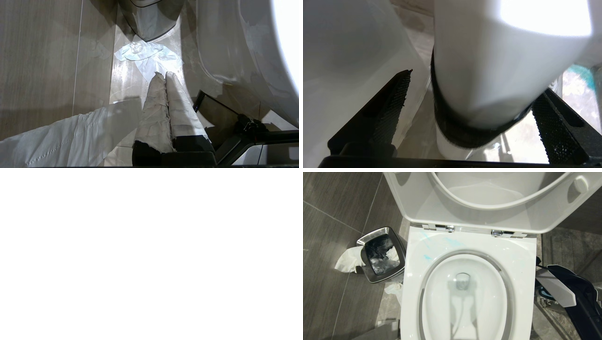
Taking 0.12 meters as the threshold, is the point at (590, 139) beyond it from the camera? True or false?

false

